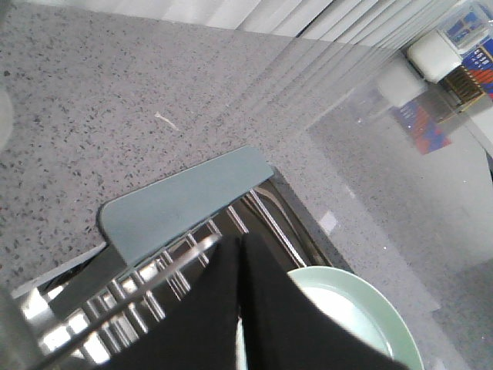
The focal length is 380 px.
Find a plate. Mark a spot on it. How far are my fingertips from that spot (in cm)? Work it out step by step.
Where the fingertips would meet: at (236, 265), depth ~ 12.0 cm
Plate: at (341, 294), depth ~ 33.9 cm
Forward = object depth - fingertip depth = 33.9 - 12.0 = 21.9 cm
Right of the fingertips ~ 9.3 cm
Down from the fingertips ~ 8.0 cm
Distance = sqrt(forward**2 + right**2 + down**2) = sqrt(21.9**2 + 9.3**2 + 8.0**2) = 25.1 cm
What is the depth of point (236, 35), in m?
0.492
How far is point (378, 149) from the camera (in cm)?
64.1
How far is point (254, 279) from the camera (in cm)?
8.9
